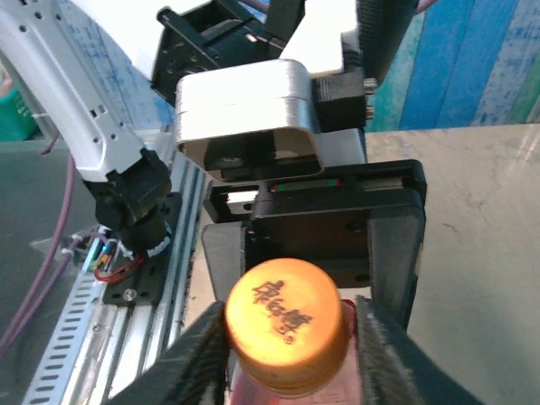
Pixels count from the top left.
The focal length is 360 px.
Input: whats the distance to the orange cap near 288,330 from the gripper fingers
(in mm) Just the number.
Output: 14
